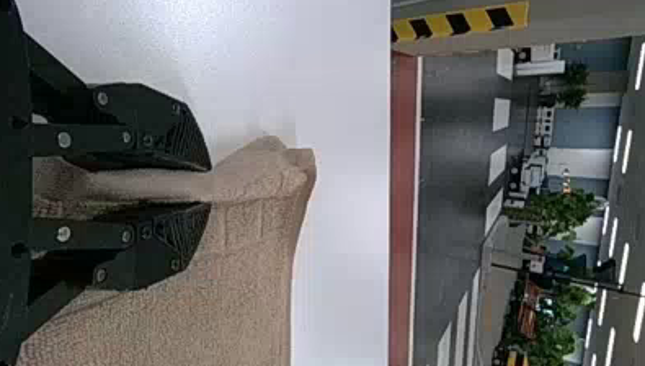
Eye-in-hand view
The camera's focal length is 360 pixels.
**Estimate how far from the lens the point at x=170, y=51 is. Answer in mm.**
183 mm

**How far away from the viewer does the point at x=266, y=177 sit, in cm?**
24.0 cm

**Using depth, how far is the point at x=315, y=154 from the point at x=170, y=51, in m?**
0.143 m

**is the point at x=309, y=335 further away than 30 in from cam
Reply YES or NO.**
NO

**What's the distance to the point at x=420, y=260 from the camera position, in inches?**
135.5 in

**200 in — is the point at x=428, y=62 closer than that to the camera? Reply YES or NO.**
YES

